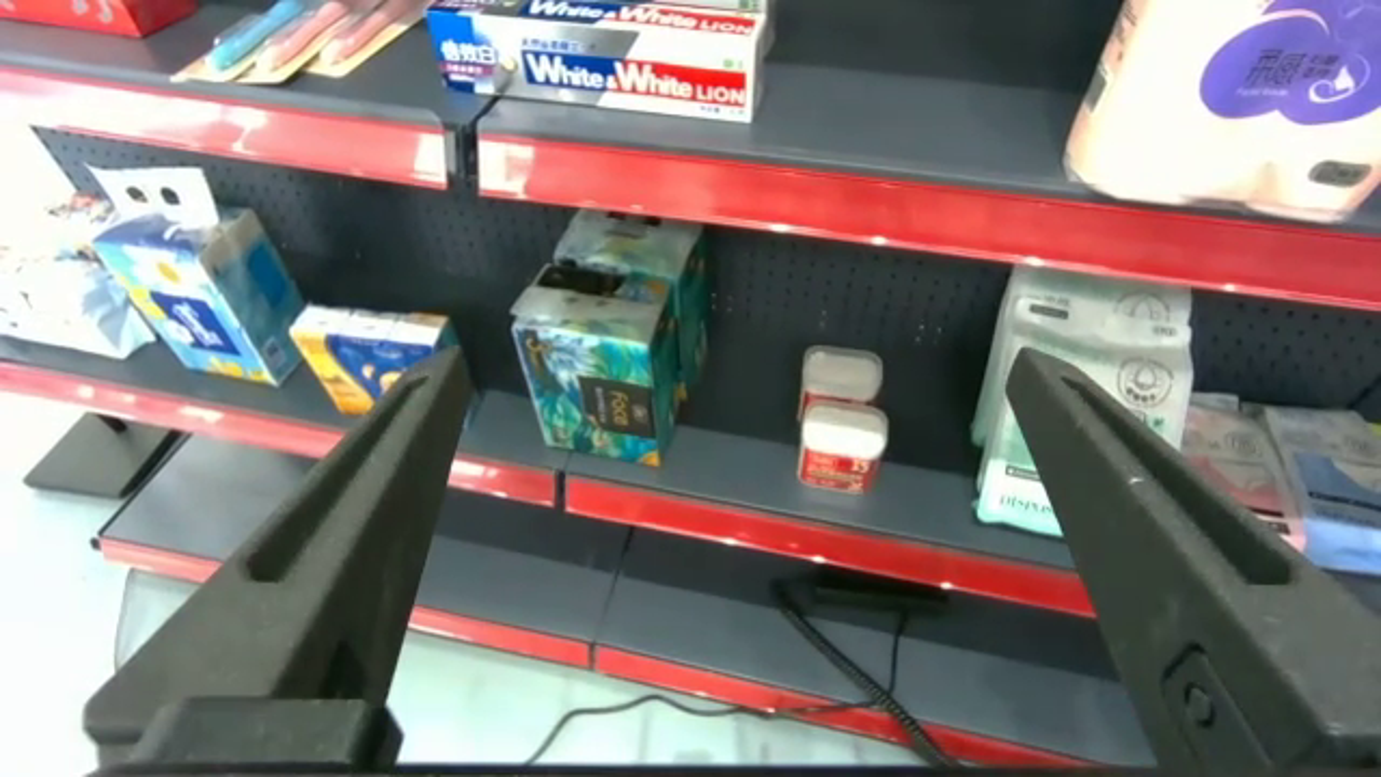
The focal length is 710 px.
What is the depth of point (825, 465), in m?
0.698
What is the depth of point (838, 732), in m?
0.957
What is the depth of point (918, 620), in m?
0.992
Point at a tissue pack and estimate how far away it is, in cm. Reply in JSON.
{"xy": [592, 316], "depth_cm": 62.2}
